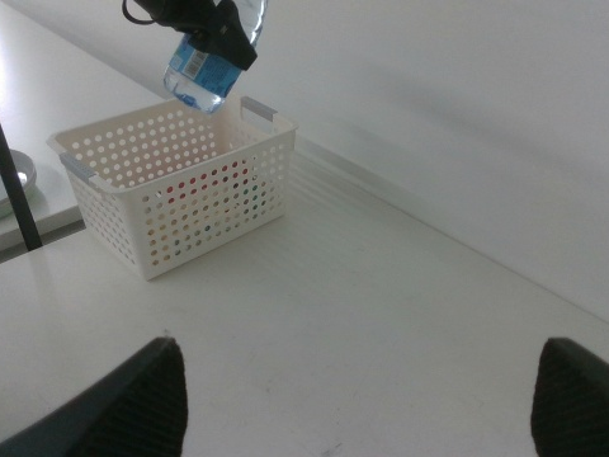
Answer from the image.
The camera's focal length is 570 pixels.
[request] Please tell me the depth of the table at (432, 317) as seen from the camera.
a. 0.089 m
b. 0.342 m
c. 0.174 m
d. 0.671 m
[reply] d
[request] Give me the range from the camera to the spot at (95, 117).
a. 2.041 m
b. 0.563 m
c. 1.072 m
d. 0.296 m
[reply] c
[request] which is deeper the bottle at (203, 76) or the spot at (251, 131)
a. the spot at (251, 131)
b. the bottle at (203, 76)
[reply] a
